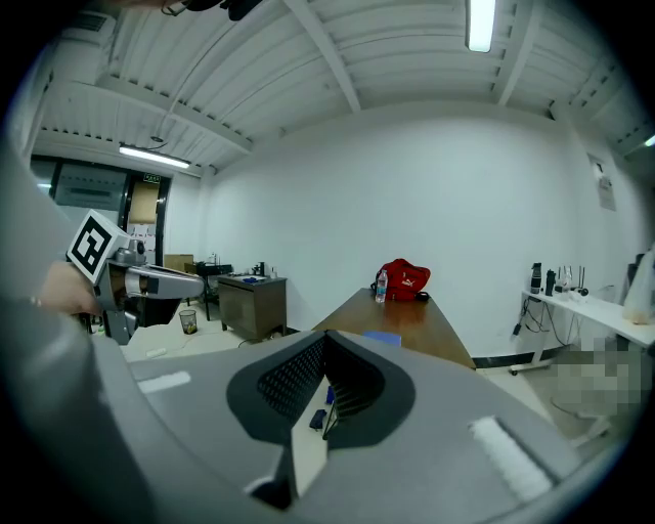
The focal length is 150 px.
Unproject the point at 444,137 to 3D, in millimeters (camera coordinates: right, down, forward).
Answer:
(1086, -1136, 1022)

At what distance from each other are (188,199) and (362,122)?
11.377ft

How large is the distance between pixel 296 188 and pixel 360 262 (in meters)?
1.118

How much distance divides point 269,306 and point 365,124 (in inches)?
87.19

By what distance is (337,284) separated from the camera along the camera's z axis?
1506 mm

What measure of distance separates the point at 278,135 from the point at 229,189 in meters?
1.246

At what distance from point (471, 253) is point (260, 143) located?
3.026m

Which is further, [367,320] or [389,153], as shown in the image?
[389,153]

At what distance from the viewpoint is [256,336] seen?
4.617 ft

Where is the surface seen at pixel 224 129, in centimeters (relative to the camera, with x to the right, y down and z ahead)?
(-151.1, -189.5, 161.6)

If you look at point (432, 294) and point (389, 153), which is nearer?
point (432, 294)

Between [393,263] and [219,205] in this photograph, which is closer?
[393,263]

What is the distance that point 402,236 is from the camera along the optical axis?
1.244 meters

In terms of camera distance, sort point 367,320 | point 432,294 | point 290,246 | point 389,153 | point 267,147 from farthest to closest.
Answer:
point 267,147 > point 290,246 > point 389,153 > point 432,294 > point 367,320

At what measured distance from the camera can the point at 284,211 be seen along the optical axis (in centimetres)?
176.9

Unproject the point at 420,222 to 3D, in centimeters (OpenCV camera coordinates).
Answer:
(77.1, -30.8, 117.8)

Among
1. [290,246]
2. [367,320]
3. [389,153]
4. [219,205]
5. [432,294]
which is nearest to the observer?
[367,320]

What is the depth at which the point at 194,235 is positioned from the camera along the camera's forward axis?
2.603 m

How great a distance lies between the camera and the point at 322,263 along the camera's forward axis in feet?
5.143

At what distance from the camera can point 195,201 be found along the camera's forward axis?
2.607 metres

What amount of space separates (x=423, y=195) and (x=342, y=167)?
0.834 m

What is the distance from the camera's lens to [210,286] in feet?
7.380

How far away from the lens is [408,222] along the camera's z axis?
1217 mm
